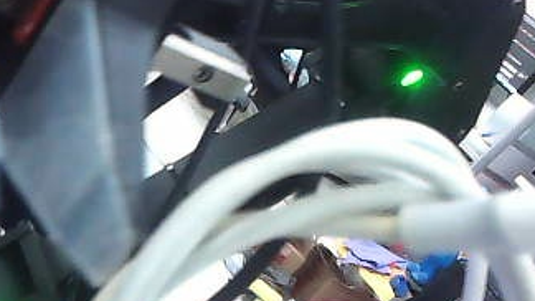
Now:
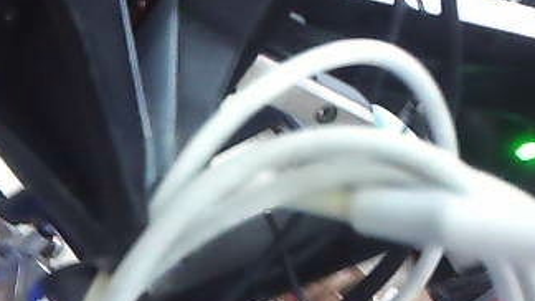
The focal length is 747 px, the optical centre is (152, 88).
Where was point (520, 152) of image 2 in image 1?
[406, 81]
